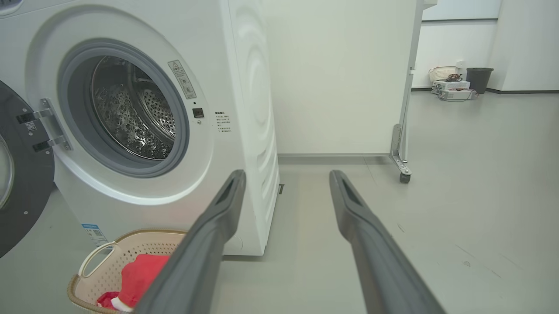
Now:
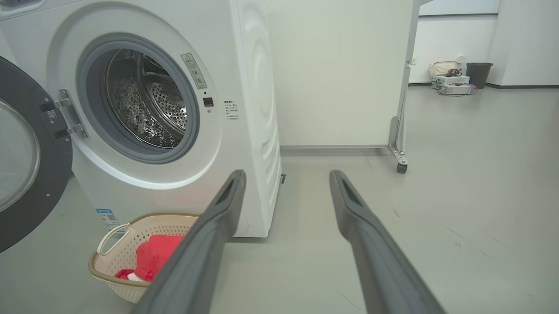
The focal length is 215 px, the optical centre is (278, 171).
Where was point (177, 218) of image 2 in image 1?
[166, 235]
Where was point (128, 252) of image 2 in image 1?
[113, 273]
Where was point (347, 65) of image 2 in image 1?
[348, 71]
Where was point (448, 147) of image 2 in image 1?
[452, 155]
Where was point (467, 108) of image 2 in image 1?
[468, 114]
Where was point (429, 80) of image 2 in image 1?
[429, 85]
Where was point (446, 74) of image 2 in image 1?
[446, 79]
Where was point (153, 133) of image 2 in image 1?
[144, 142]
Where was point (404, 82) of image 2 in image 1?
[406, 89]
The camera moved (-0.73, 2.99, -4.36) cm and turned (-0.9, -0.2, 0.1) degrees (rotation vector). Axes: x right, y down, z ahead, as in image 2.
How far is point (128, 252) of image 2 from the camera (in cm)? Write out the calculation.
In image 1: (113, 273)
Lens distortion: too large to triangulate
Depth ≈ 60.8 cm
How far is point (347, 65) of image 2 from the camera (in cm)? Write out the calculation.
In image 1: (348, 71)
Lens distortion: small
With the camera's turn undone = (348, 71) rotated by (0.9, 0.2, -0.1) degrees = (349, 67)
Shift in x = 349 - 347 = 2 px, too small to triangulate
Depth ≈ 97.9 cm
